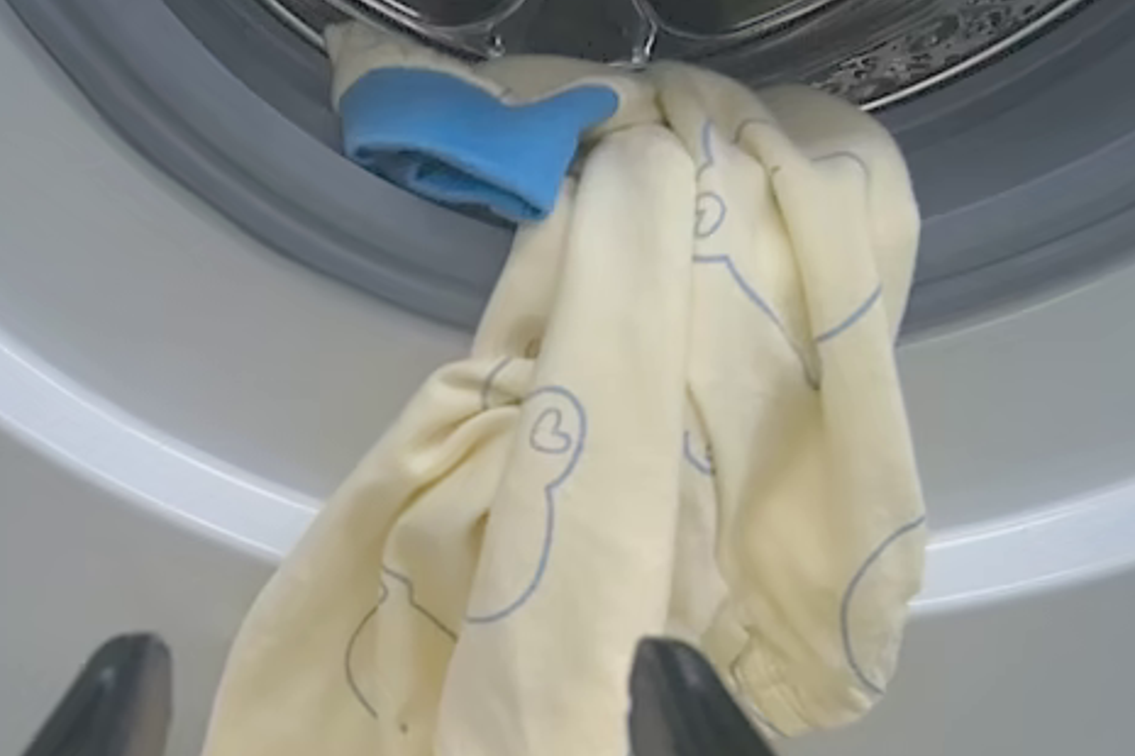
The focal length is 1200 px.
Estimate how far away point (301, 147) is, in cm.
25.6
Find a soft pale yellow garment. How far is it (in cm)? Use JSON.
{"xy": [643, 481], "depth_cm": 24.2}
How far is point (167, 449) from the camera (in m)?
0.31
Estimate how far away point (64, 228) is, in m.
0.27
